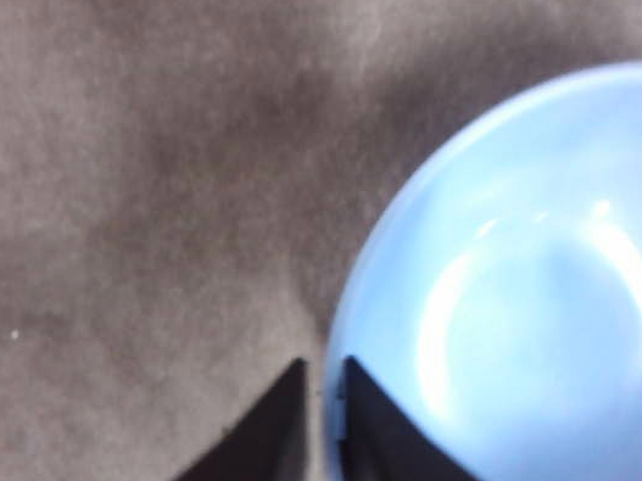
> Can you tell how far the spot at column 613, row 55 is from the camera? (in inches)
roughly 6.8 inches
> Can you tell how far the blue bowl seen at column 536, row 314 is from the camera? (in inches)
roughly 6.1 inches
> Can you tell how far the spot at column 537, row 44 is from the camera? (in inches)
roughly 6.6 inches
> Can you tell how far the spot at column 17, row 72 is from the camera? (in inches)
roughly 5.9 inches
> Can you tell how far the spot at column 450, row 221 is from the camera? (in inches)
roughly 5.5 inches
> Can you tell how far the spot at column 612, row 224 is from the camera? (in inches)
roughly 5.9 inches
